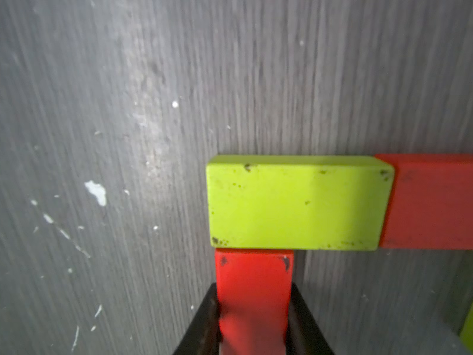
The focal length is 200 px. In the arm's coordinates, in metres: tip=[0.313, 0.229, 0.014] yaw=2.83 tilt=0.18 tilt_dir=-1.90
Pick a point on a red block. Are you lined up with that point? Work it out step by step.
Red block: at (254, 285)
Spot straight below the gripper: (256, 292)
Error right in the image ≈ -0.001 m
Error up in the image ≈ 0.020 m
Image right, in the arm's axes = (cos(yaw), sin(yaw)) = (cos(2.83), sin(2.83)) = (-0.952, 0.307)
Image up, in the arm's axes = (-sin(yaw), cos(yaw)) = (-0.307, -0.952)
Move = error right · image right + error up · image up = -0.001 · (-0.952, 0.307) + 0.020 · (-0.307, -0.952) = (-0.005, -0.019) m
New position = tip + move = (0.313, 0.229) + (-0.005, -0.019) = (0.308, 0.210) m
Distance to move = √((-0.005)² + (-0.019)²) = 0.01965 m
Lined up (within 0.02 m)? 0.01965 < 0.02, so yes
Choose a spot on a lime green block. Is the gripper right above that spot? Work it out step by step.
Lime green block: at (298, 203)
Spot straight below the gripper: (256, 292)
Error right in the image ≈ 0.013 m
Error up in the image ≈ 0.050 m
Image right, in the arm's axes = (cos(yaw), sin(yaw)) = (cos(2.83), sin(2.83)) = (-0.952, 0.307)
Image up, in the arm's axes = (-sin(yaw), cos(yaw)) = (-0.307, -0.952)
Move = error right · image right + error up · image up = 0.013 · (-0.952, 0.307) + 0.050 · (-0.307, -0.952) = (-0.028, -0.044) m
New position = tip + move = (0.313, 0.229) + (-0.028, -0.044) = (0.285, 0.185) m
Distance to move = √((-0.028)² + (-0.044)²) = 0.052 m
Lined up (within 0.02 m)? 0.052 ≥ 0.02, so no
